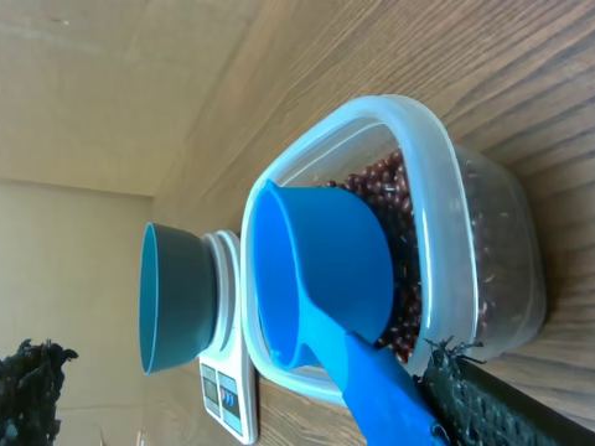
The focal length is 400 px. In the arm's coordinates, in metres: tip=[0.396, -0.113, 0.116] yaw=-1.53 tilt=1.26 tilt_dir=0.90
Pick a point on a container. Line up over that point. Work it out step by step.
Container: at (474, 297)
Spot straight below the gripper: (576, 353)
Error right in the image ~ 0.013 m (measured in the arm's xy plane; from this camera angle, the point appears left of the landing spot)
Error up in the image ~ 0.017 m
Image right, in the arm's axes = (cos(yaw), sin(yaw)) = (cos(-1.53), sin(-1.53)) = (0.041, -0.999)
Image up, in the arm's axes = (-sin(yaw), cos(yaw)) = (0.999, 0.041)
Move = error right * image right + error up * image up = 0.013 * (0.041, -0.999) + 0.017 * (0.999, 0.041) = (0.018, -0.012) m
New position = tip + move = (0.396, -0.113) + (0.018, -0.012) = (0.414, -0.125) m
Length of the move = sqrt(0.018**2 + (-0.012)**2) = 0.022 m
Lined up before moving (within 0.02 m)? 0.022 >= 0.02, so no
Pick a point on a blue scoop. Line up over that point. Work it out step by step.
Blue scoop: at (321, 265)
Spot straight below the gripper: (576, 353)
Error right in the image ~ -0.045 m
Error up in the image ~ 0.032 m
Image right, in the arm's axes = (cos(yaw), sin(yaw)) = (cos(-1.53), sin(-1.53)) = (0.041, -0.999)
Image up, in the arm's axes = (-sin(yaw), cos(yaw)) = (0.999, 0.041)
Move = error right * image right + error up * image up = -0.045 * (0.041, -0.999) + 0.032 * (0.999, 0.041) = (0.030, 0.046) m
New position = tip + move = (0.396, -0.113) + (0.030, 0.046) = (0.426, -0.067) m
Length of the move = sqrt(0.030**2 + 0.046**2) = 0.055 m
Lined up before moving (within 0.02 m)? 0.055 >= 0.02, so no
